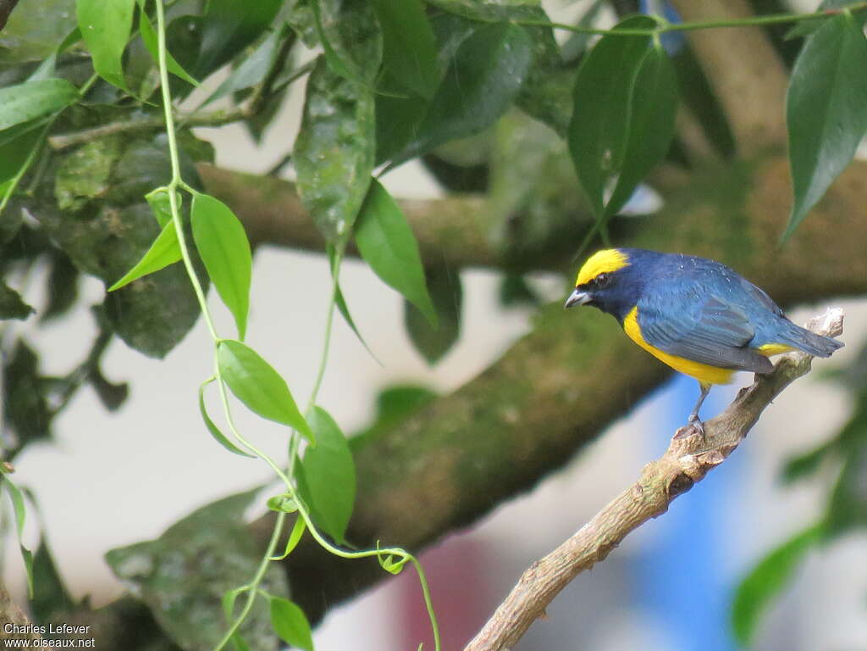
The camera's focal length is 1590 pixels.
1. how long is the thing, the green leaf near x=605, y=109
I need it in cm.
7.2 cm
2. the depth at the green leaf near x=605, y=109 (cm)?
54.0 cm
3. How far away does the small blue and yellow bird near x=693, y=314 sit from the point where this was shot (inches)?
23.2 in
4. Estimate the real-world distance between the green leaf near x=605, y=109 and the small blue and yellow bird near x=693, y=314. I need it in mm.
93 mm
